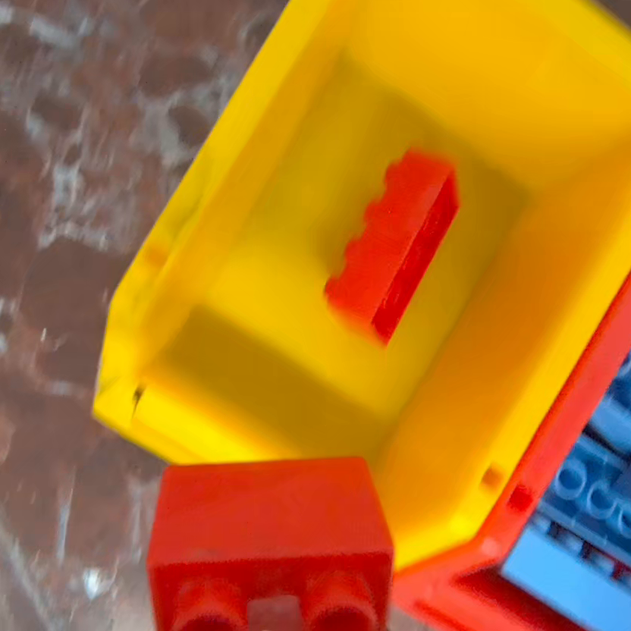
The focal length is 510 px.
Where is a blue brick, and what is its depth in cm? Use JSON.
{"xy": [547, 567], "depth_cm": 19.9}
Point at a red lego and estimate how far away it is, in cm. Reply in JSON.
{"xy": [406, 220], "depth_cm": 19.1}
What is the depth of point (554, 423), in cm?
15.0
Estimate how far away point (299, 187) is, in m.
0.217
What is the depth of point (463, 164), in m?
0.222
